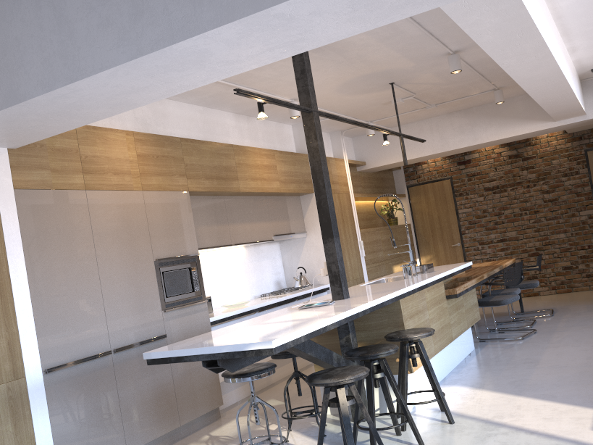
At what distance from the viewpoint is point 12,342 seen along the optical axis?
151 inches

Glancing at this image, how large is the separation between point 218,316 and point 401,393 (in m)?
1.96

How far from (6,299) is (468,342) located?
451 cm

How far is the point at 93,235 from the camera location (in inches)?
179

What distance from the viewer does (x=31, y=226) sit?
13.4 ft

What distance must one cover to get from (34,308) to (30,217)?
584 mm

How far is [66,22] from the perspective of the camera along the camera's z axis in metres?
3.00

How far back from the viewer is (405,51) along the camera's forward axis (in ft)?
18.4

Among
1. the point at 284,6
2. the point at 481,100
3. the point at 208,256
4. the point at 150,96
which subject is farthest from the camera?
the point at 481,100

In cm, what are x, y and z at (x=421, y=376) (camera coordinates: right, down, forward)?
(100, 123, 513)

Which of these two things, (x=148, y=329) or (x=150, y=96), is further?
(x=148, y=329)

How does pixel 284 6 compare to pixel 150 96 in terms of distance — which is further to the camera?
pixel 150 96

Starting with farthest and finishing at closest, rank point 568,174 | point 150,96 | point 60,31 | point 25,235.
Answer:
1. point 568,174
2. point 25,235
3. point 150,96
4. point 60,31

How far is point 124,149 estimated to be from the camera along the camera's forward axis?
4.98 metres

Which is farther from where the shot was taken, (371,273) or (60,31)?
(371,273)

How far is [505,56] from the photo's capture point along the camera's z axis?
4.56 m

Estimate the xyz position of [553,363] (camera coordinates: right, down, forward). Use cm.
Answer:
(222, 122, 552)

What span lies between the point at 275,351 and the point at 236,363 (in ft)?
1.28

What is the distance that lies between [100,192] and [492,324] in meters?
5.46

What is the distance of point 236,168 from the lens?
6.38 meters

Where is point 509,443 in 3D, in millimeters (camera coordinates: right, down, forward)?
(1247, 1292, 3739)

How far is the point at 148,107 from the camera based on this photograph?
5.57 m

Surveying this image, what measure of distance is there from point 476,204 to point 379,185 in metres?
1.64
